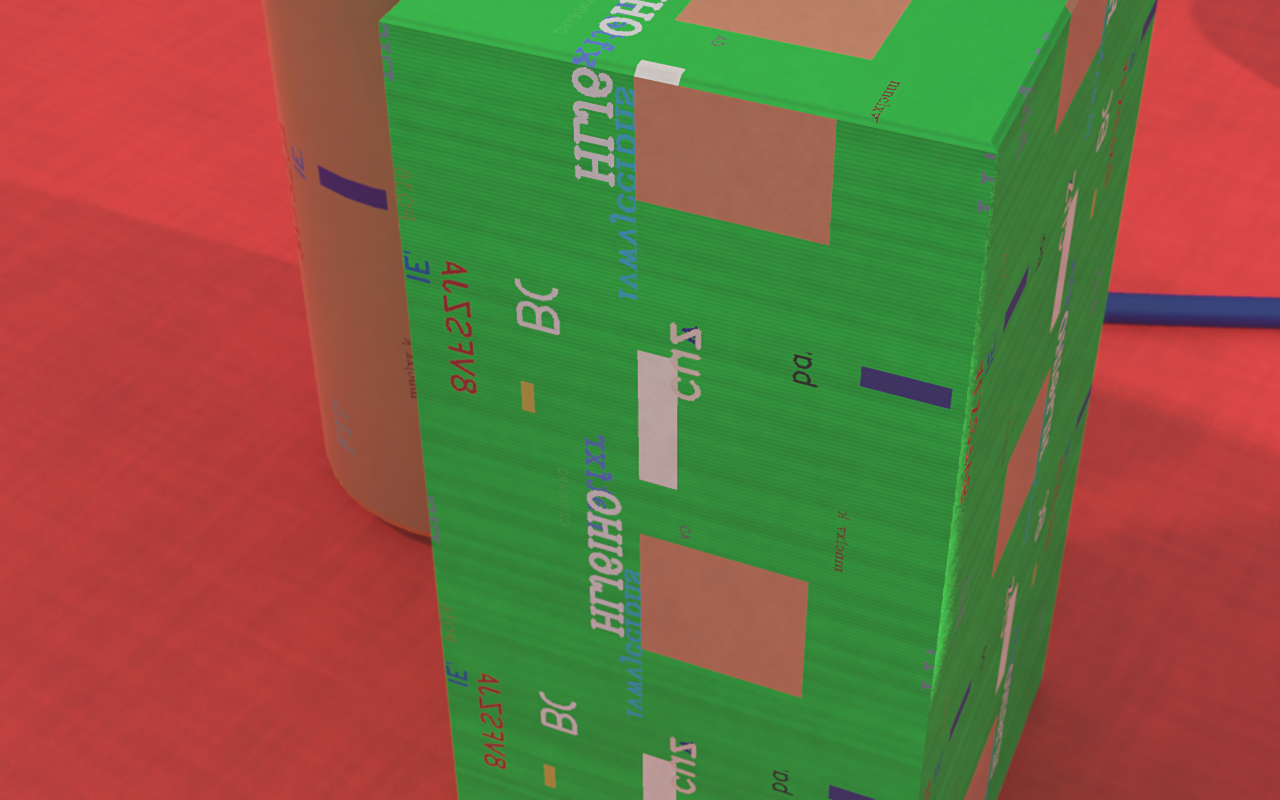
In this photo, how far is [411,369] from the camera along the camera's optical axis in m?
0.345

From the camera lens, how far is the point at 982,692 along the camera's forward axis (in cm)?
27.3

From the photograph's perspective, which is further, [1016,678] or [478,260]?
[1016,678]

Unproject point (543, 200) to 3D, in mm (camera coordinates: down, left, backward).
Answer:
(-20, 10, -208)

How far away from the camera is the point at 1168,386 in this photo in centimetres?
40.7

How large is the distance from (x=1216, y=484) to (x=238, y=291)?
0.205 meters

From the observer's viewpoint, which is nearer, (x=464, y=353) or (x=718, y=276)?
(x=718, y=276)

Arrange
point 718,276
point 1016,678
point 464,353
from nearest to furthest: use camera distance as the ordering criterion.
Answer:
point 718,276 → point 464,353 → point 1016,678

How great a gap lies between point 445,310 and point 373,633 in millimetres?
145

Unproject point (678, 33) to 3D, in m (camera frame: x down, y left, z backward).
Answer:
(-0.036, -0.004, -0.199)

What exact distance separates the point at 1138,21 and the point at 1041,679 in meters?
0.134

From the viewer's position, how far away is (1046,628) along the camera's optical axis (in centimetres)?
33.2

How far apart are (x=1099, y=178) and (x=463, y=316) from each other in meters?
0.085

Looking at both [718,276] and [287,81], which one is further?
[287,81]

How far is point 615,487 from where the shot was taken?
22.9cm

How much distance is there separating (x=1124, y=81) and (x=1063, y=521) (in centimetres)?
8.6

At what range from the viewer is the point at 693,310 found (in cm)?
20.9

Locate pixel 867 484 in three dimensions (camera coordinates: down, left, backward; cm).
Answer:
(0.9, -2.4, -21.4)

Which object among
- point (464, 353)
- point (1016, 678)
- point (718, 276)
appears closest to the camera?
point (718, 276)

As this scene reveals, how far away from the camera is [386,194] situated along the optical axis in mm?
323

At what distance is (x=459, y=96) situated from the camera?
20.4 cm

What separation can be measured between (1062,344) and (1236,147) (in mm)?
236

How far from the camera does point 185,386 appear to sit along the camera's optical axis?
410 mm
